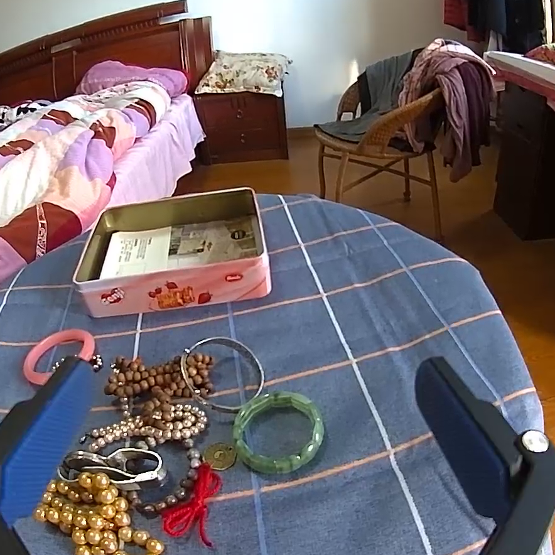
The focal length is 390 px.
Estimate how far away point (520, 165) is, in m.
1.297
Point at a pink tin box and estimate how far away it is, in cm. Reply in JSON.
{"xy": [219, 282], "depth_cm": 36.7}
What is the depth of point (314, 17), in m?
2.153
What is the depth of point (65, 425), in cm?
8.4
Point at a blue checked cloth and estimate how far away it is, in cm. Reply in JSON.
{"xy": [358, 543], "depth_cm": 17.0}
